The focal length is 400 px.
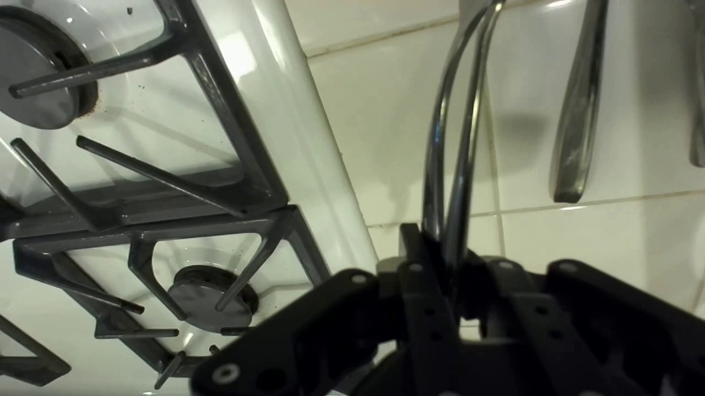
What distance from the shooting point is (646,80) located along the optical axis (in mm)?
180

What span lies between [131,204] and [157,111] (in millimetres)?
73

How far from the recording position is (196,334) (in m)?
0.417

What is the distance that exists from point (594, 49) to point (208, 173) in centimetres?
25.1

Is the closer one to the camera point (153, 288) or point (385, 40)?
point (385, 40)

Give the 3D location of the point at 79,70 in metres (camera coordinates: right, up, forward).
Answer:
(-0.134, 0.064, 0.196)

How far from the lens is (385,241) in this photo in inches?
10.78

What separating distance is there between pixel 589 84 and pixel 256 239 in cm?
25.7

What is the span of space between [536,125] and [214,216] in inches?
8.49

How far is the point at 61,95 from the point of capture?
0.241 m

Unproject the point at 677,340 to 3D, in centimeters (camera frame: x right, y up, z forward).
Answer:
(7.4, -3.2, 9.3)

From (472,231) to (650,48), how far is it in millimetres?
129

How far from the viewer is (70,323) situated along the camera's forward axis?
44.8 centimetres

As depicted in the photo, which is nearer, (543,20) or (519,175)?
(543,20)

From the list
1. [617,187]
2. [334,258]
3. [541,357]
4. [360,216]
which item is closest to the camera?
[541,357]

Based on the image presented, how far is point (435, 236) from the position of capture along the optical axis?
0.151 meters

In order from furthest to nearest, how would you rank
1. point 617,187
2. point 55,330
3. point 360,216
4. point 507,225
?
1. point 55,330
2. point 360,216
3. point 507,225
4. point 617,187

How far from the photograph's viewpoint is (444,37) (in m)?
0.183

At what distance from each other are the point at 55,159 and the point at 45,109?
0.276 ft

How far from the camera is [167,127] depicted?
0.283m

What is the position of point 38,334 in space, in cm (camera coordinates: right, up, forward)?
(-37.7, -15.9, 48.1)

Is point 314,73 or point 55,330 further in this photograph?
point 55,330

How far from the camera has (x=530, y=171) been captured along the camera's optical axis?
0.721 ft
